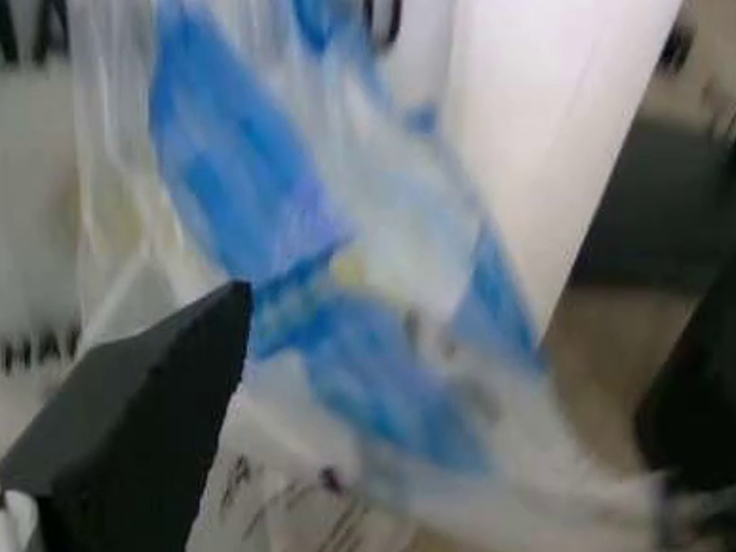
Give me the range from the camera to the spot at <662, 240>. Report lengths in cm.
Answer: roughly 105.3 cm
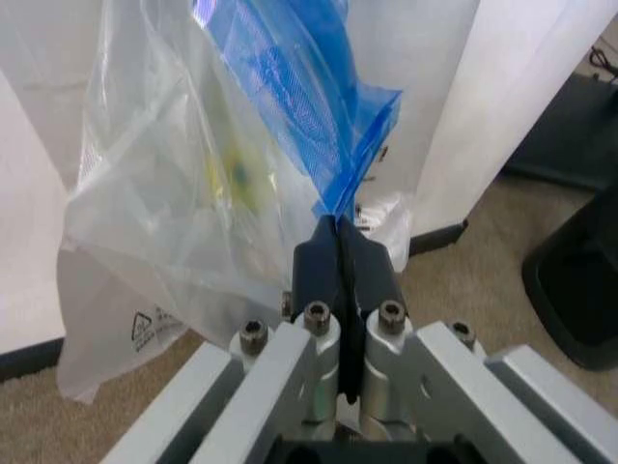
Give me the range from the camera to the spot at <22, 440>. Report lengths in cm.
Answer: roughly 41.5 cm
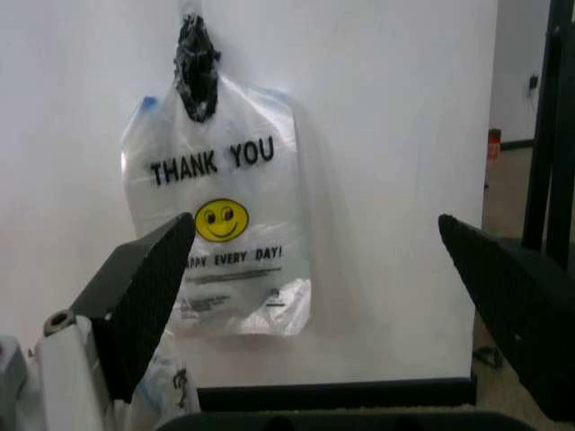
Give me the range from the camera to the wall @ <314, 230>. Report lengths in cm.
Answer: roughly 57.5 cm
